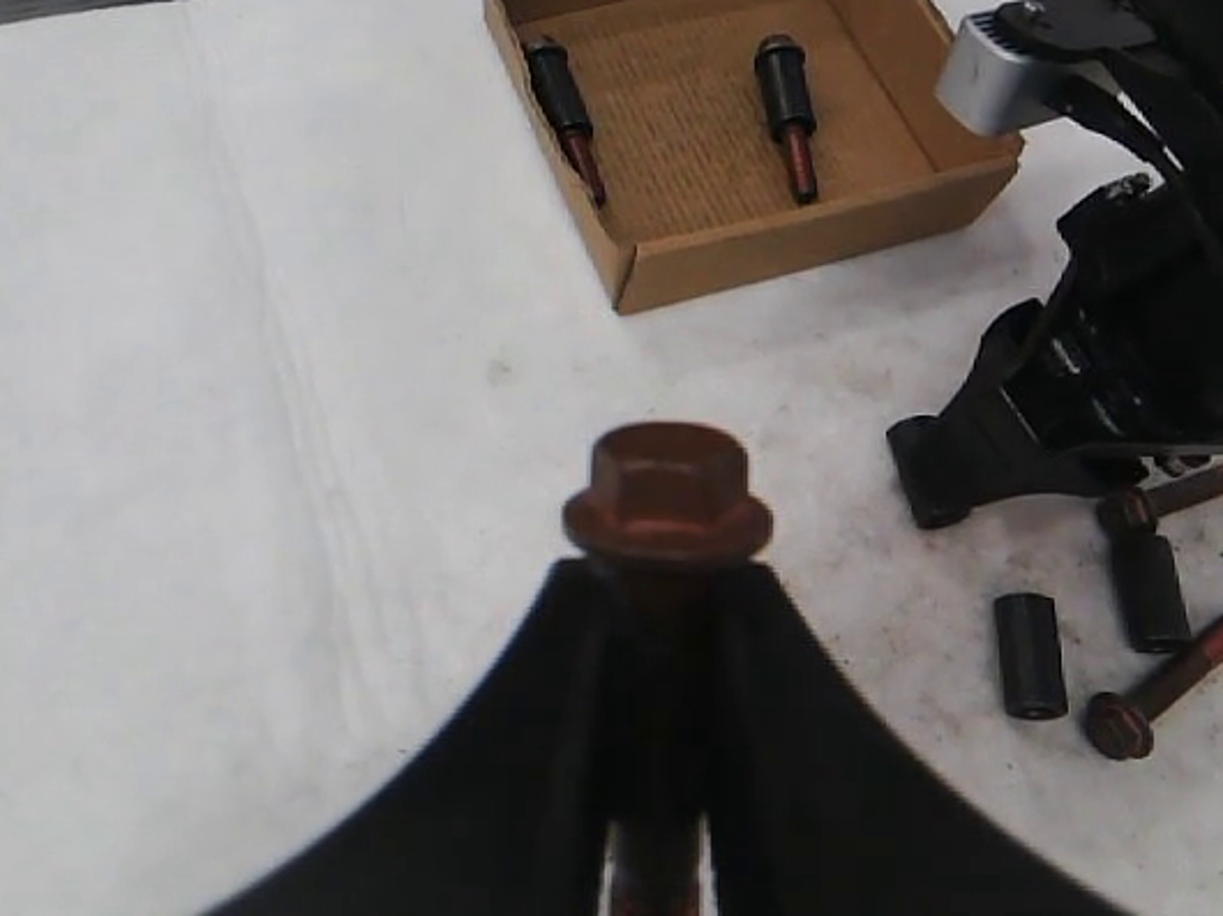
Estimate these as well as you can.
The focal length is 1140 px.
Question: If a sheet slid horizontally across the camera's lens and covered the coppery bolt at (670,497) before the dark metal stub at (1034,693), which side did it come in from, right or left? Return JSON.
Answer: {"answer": "left"}

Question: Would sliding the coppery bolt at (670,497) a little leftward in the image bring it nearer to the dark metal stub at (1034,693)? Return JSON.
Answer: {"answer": "no"}

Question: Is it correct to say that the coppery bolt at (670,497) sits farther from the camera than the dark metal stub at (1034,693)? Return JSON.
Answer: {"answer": "no"}

